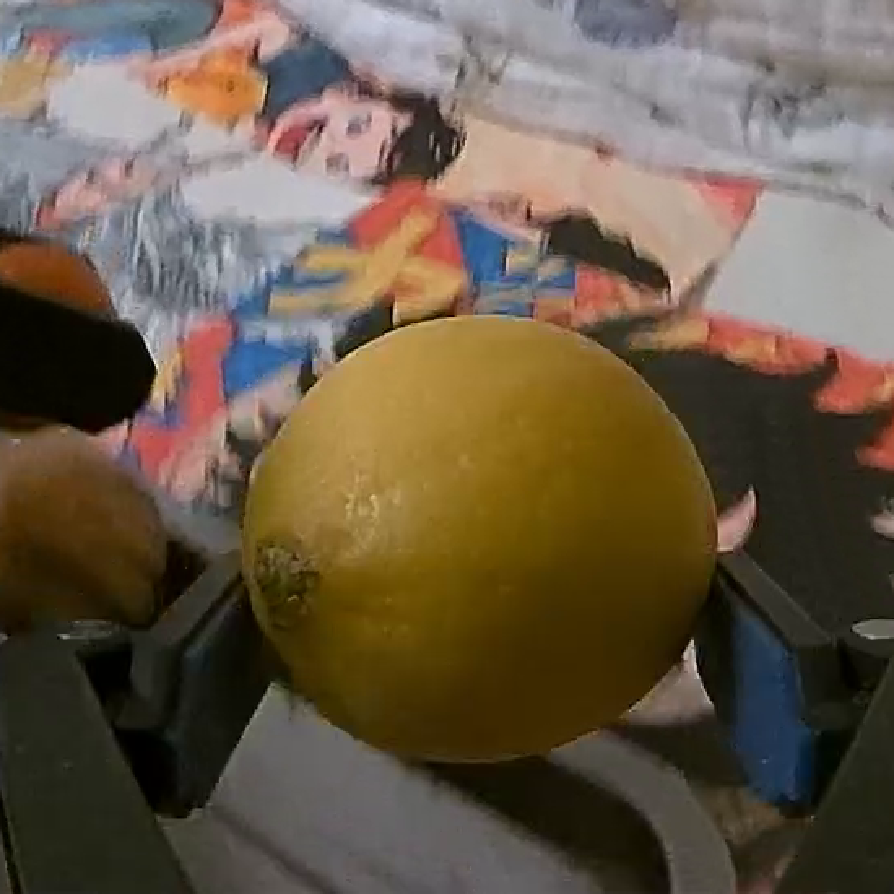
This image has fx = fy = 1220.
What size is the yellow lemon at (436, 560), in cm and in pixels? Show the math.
Actual size ~ 4.9 cm
Endpoints: (274, 641), (687, 435)
Size in the image = sqrt((687 - 274)**2 + (641 - 435)**2) = 462 px
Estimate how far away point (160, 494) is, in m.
0.280
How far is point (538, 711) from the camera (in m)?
0.119
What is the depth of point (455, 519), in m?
0.117
